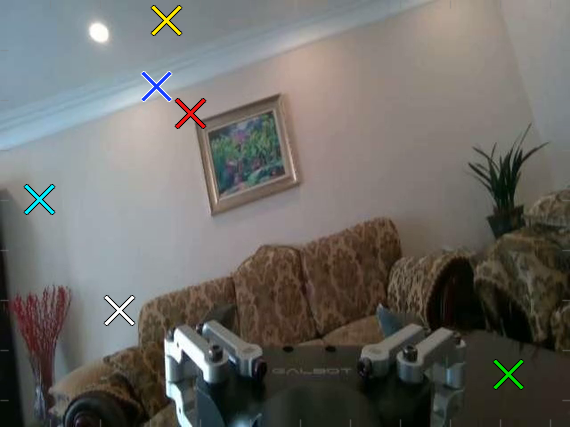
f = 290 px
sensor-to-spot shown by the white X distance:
247cm
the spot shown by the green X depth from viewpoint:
74cm
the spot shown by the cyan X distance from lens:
259cm
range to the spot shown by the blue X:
268cm
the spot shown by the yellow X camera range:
232cm
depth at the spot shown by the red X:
266cm
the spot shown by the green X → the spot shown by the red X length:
262cm
